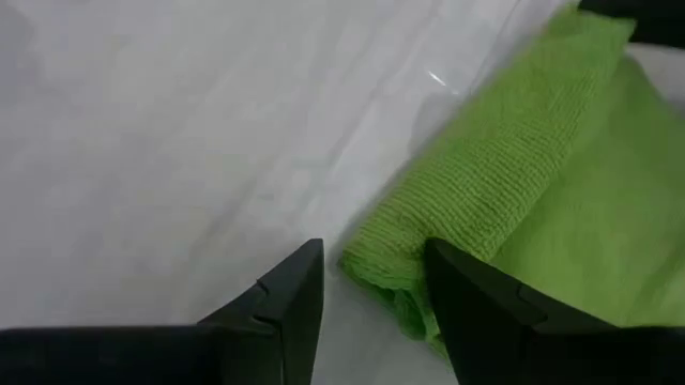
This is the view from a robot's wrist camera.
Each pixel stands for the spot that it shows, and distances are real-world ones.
[INFO] dist the spot at pixel 383,81 to the spot at pixel 636,175: 12.2cm
[INFO] depth of the spot at pixel 331,184: 12.1cm
[INFO] camera depth of the spot at pixel 636,175: 15.5cm
[INFO] camera range to the spot at pixel 524,318: 6.2cm
[INFO] point-to-point distance the spot at pixel 331,184–the spot at pixel 524,318: 7.4cm
